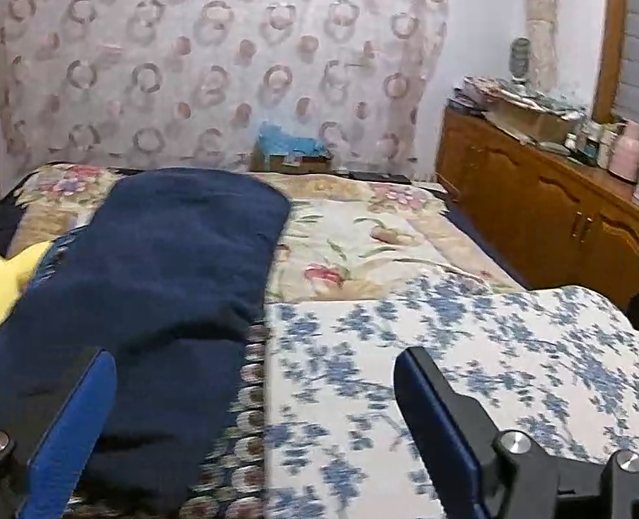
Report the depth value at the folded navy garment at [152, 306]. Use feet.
0.8 ft

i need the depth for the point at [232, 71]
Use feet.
6.2 ft

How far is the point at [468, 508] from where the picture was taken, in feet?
0.2 ft

